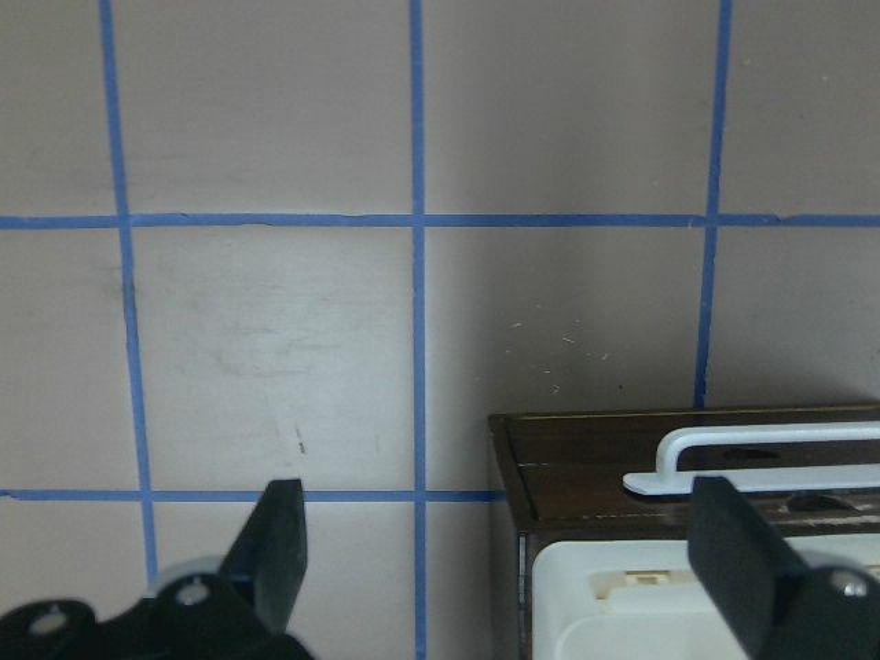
Question: Operator check: the white bar handle left or right of TCP? Reply in plain English.
Answer: Right, as far as I can tell.

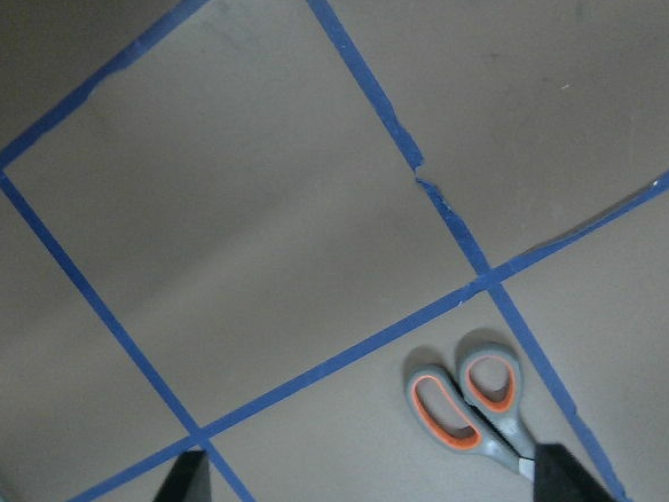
Question: Operator check: the scissors left or right of TCP? Reply in plain English.
Answer: Right, as far as I can tell.

